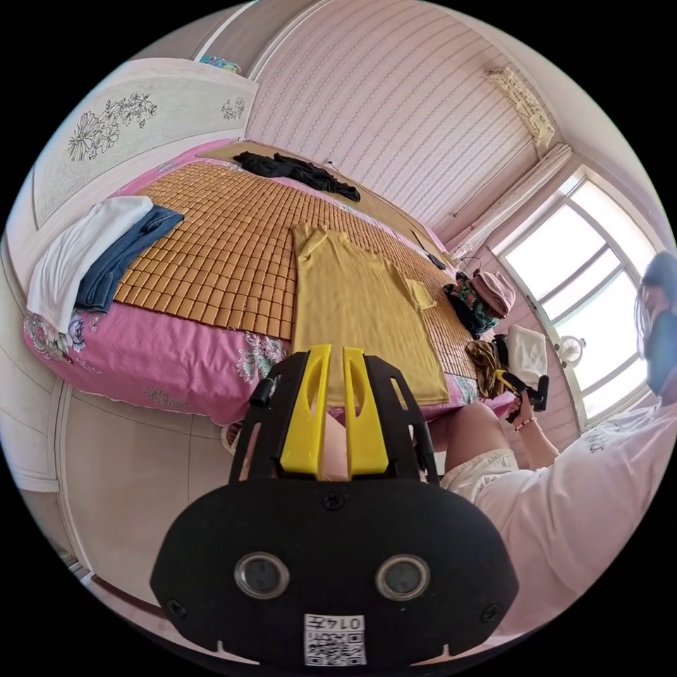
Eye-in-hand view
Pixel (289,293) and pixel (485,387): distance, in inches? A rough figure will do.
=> My estimate is 31 in.
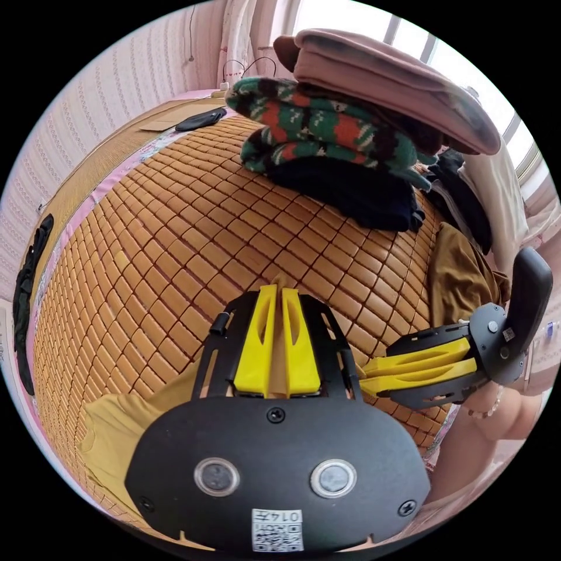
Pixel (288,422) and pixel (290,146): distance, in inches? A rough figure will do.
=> My estimate is 12 in.
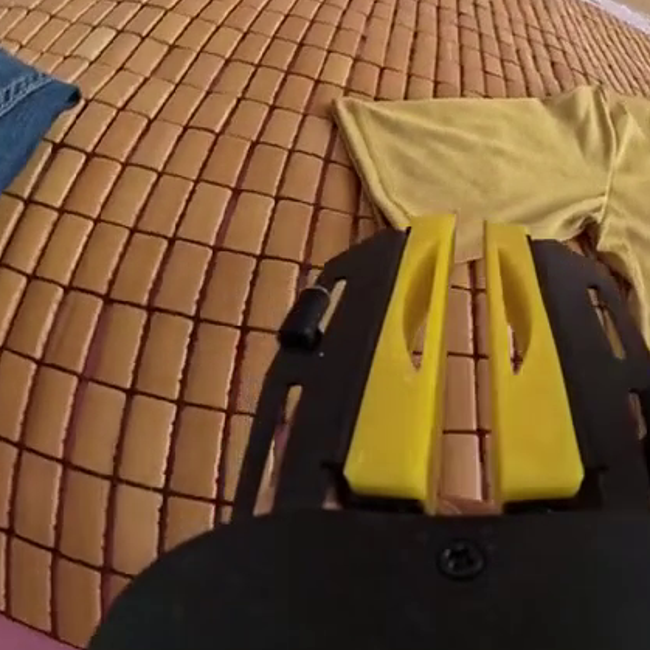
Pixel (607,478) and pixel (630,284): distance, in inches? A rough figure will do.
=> My estimate is 12 in.
